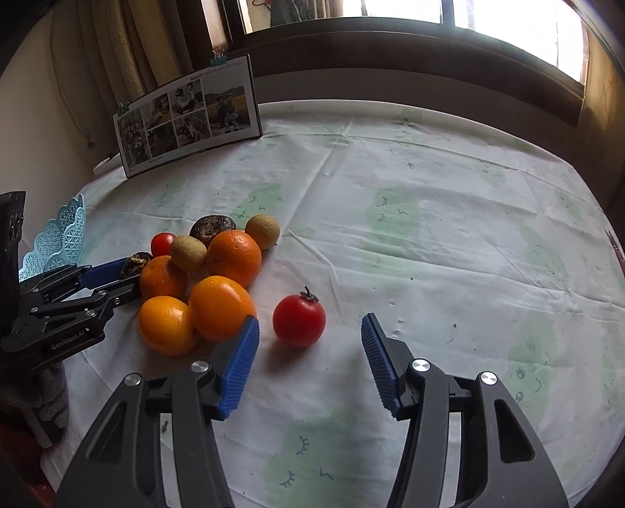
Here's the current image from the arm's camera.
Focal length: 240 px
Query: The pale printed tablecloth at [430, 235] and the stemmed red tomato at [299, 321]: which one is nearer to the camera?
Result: The stemmed red tomato is closer to the camera.
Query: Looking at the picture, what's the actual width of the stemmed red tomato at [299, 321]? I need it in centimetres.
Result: It's about 2.9 cm across.
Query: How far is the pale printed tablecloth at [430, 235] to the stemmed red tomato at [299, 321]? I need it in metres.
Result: Just about 0.122 m.
